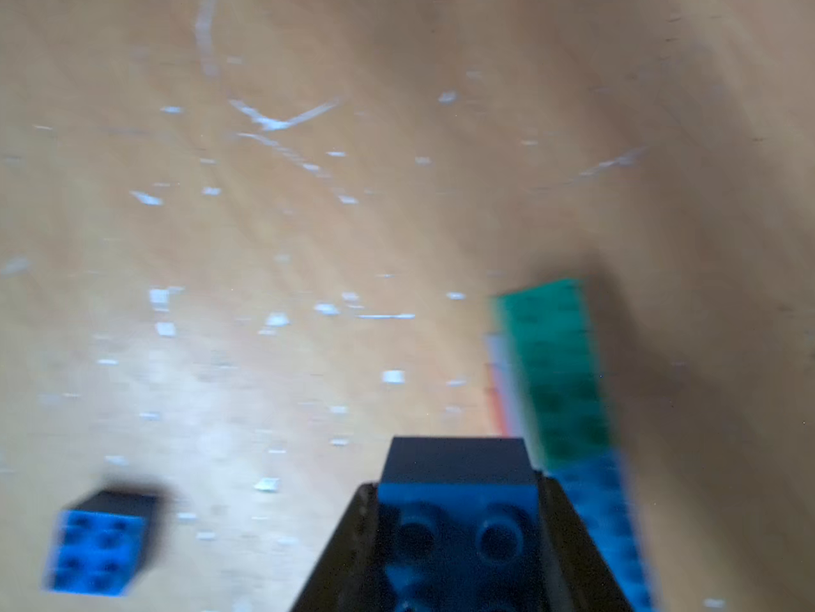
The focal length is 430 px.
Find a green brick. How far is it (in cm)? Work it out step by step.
Position in the image: (544, 318)
Endpoints: (517, 385), (596, 365)
Size in the image = sqrt((596 - 517)^2 + (385 - 365)^2) = 81 px
Real size: about 3.2 cm
Distance = focal length * real size / size in the image = 430 * 3.2 / 81 = 17.0 cm
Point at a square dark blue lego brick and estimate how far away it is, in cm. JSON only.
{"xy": [458, 537], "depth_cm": 7.5}
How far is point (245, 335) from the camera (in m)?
0.22
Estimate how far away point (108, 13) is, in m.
0.23
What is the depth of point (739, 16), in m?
0.28
